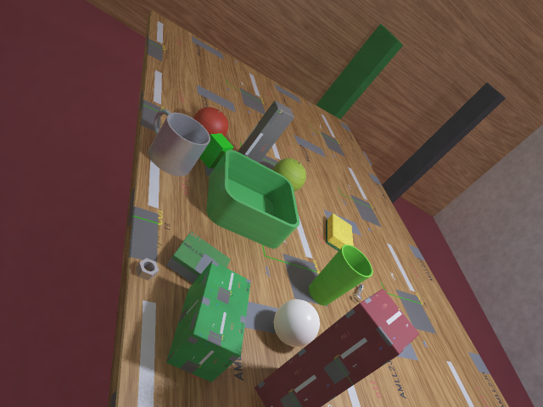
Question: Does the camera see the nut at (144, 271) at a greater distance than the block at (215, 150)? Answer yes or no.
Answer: no

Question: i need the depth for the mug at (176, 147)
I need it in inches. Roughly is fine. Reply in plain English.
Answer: Looking through the camera, the mug at (176, 147) is about 29 inches away.

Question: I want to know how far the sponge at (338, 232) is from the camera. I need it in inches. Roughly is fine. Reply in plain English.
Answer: Along the camera's viewing axis, the sponge at (338, 232) is 38 inches out.

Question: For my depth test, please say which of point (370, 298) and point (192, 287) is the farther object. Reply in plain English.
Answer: Seen from the camera, of point (370, 298) and point (192, 287) the further one is point (192, 287).

